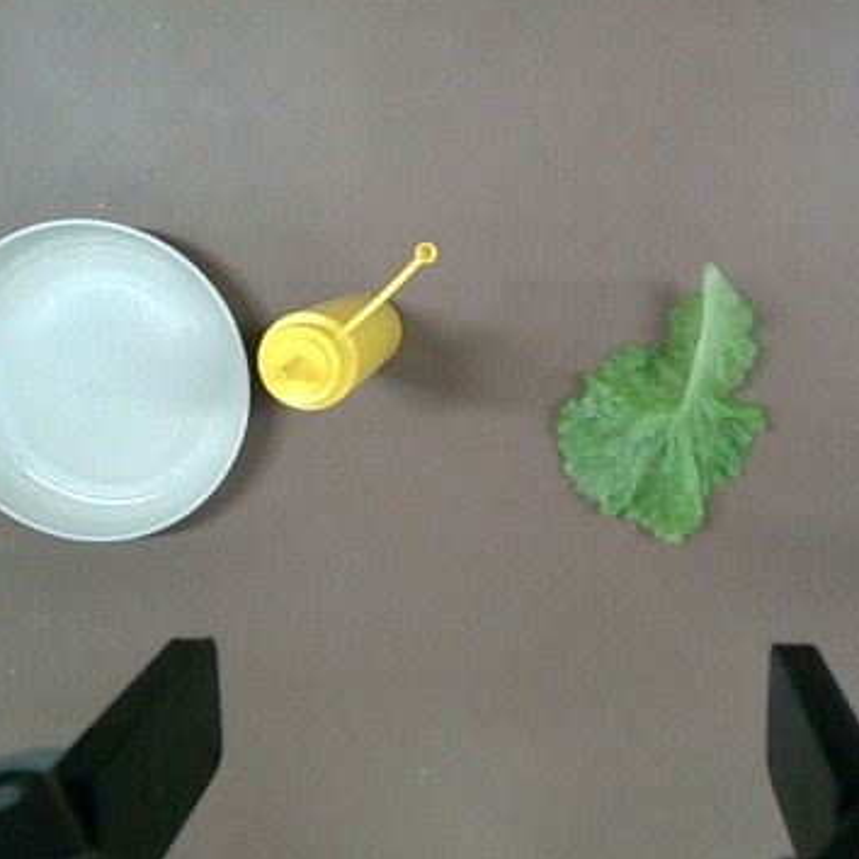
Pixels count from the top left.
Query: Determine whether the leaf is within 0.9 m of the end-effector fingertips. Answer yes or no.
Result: yes
